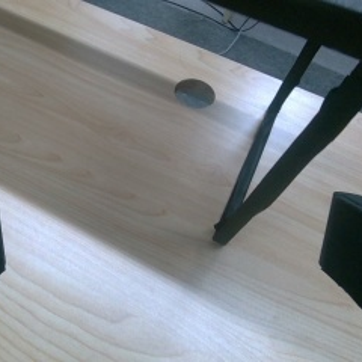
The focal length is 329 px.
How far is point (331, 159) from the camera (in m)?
0.351
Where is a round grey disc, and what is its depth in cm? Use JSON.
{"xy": [195, 92], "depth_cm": 38.3}
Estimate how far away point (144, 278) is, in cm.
27.1
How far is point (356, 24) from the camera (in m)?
0.113
